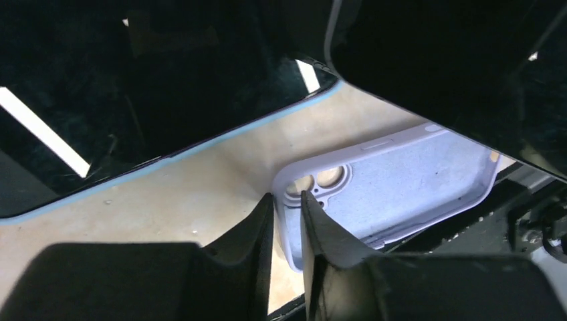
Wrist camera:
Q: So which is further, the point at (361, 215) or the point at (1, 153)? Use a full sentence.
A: Checking the point at (361, 215) against the point at (1, 153), the farther from the camera turns out to be the point at (361, 215).
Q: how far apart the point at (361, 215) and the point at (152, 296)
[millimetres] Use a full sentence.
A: In the real scene, the point at (361, 215) and the point at (152, 296) are separated by 161 millimeters, point to point.
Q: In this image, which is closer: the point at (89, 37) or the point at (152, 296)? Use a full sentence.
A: Of the point at (89, 37) and the point at (152, 296), the shallower in depth is the point at (152, 296).
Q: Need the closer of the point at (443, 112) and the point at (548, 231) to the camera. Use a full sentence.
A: Out of the point at (443, 112) and the point at (548, 231), closest to the camera is the point at (443, 112).
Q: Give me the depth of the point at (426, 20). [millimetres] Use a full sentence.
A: The camera sees the point at (426, 20) at a depth of 64 millimeters.
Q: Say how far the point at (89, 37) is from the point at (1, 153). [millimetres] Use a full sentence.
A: Going straight from the point at (89, 37) to the point at (1, 153) covers 48 millimeters.
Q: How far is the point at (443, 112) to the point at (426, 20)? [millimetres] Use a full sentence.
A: The actual distance between the point at (443, 112) and the point at (426, 20) is close to 25 millimeters.
